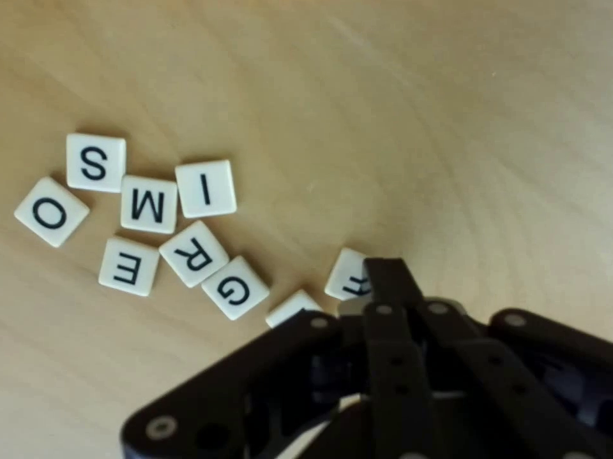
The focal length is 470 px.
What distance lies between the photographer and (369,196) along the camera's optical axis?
0.169 m

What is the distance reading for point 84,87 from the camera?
15.6 cm

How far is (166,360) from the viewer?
0.184 m

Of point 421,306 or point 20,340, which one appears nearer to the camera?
point 421,306

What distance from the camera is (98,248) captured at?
0.171 m

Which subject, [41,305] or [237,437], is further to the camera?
[41,305]

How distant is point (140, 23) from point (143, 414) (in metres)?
0.122

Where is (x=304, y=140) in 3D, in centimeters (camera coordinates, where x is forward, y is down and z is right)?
(16.3, -3.1, -0.1)

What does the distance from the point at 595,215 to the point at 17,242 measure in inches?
8.29

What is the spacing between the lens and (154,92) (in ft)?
0.515

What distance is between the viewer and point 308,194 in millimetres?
168

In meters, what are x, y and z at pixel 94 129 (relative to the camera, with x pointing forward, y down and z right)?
(0.160, -0.034, -0.072)

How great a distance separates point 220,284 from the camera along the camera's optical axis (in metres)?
0.174

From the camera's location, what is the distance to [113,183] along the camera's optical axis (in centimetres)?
16.1

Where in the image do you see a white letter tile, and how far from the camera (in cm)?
(347,277), 17.3 cm

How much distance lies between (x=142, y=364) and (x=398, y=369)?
0.125m

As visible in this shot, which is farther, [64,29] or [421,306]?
[64,29]

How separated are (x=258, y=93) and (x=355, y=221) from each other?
5.6 centimetres
